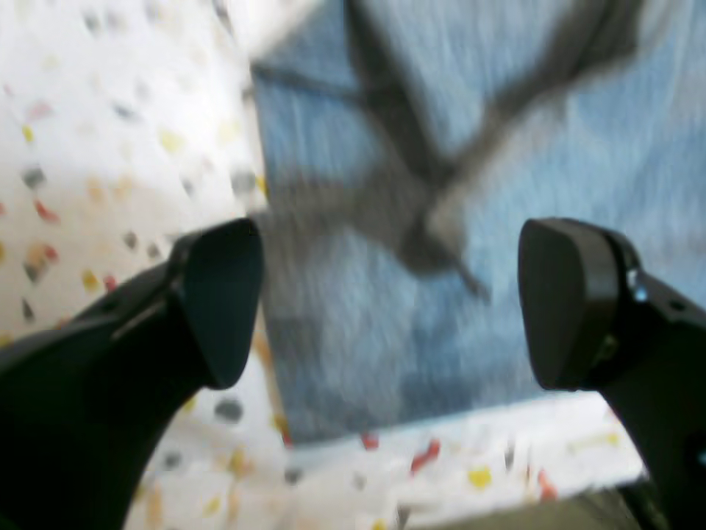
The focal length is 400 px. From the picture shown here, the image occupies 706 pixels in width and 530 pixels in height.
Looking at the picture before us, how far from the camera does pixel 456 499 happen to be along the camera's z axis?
199 mm

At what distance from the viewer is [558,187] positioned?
7.15 inches

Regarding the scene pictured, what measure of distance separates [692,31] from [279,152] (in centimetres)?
19.6

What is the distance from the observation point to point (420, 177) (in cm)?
18.6

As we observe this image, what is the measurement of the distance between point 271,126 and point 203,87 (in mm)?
34

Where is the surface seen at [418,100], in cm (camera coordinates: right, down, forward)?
(3.0, -7.5, 18.0)

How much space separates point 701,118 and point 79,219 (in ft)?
0.974

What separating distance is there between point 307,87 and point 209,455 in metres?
0.188

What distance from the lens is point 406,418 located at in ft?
0.669

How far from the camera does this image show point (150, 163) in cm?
19.4

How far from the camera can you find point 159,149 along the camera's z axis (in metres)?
0.193

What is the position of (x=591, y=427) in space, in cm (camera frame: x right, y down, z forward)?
(12.5, 8.5, 19.5)

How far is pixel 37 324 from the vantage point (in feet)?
0.689

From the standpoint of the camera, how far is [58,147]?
19.6 centimetres

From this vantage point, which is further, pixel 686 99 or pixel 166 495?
pixel 166 495

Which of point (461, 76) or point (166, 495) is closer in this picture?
point (461, 76)

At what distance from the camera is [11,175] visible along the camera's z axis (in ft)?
0.655

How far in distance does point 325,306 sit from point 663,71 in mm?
193

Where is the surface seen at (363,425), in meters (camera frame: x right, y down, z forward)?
(0.006, 0.083, 0.206)

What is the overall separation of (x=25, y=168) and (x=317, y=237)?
0.445ft
